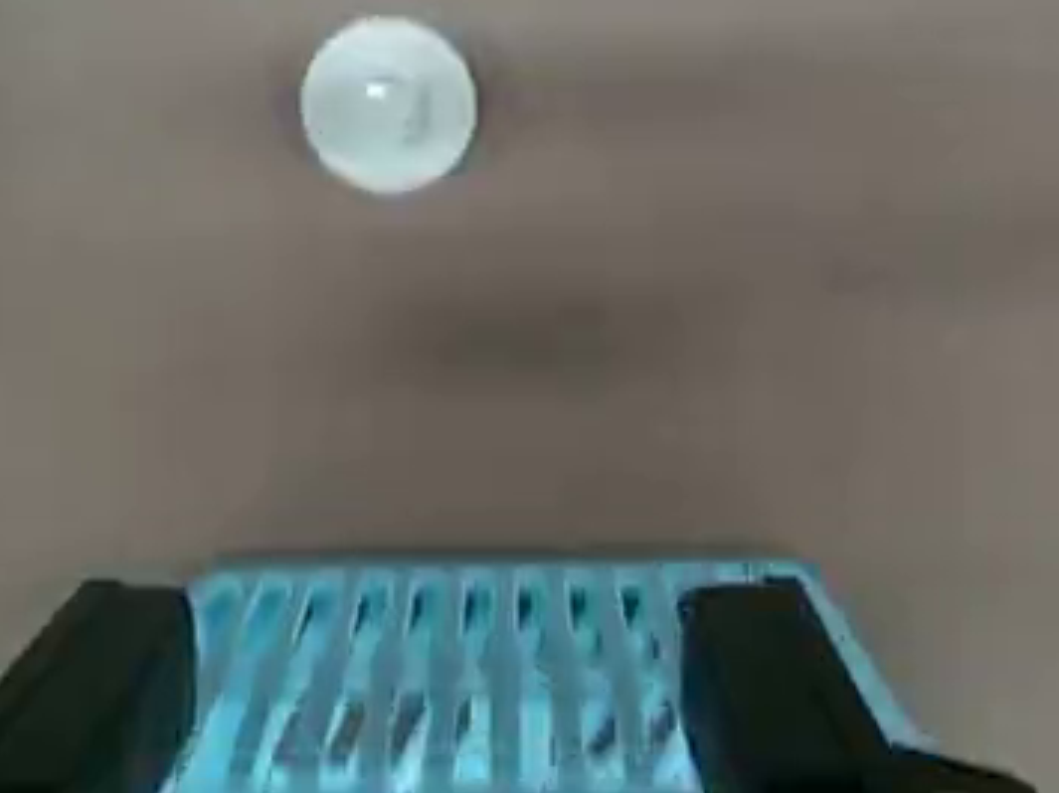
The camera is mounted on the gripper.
### For a 35 mm opening, is the lid narrow enough?
nope

### What's the z-distance of the lid from the camera? Use millimeters. Tell me briefly.
That's 397 mm.

